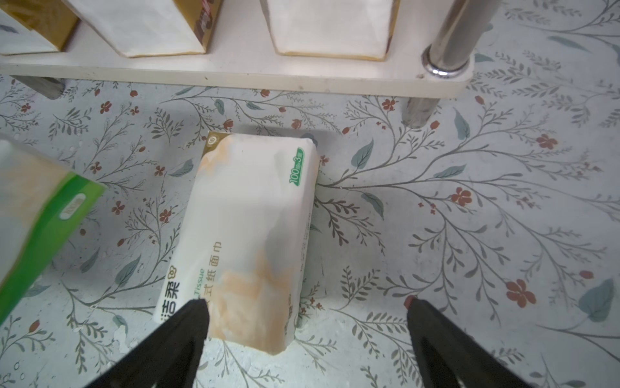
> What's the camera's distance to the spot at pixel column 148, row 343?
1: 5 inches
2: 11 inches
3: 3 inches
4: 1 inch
3: 3 inches
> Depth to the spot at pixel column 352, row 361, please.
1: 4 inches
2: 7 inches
2: 7 inches
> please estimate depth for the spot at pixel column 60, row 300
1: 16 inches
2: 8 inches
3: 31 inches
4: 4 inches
2: 8 inches
